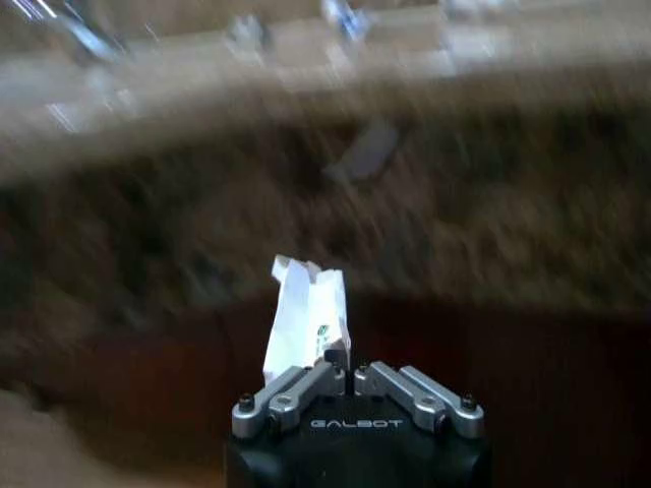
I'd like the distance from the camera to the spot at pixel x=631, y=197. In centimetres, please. 29.3 centimetres
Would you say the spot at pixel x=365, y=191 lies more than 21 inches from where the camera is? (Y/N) N
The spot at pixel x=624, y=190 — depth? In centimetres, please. 29.2 centimetres
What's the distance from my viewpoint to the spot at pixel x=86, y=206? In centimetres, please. 34.9 centimetres
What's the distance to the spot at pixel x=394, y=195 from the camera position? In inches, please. 14.2 inches
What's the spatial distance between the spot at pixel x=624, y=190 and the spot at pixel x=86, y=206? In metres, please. 0.522 metres
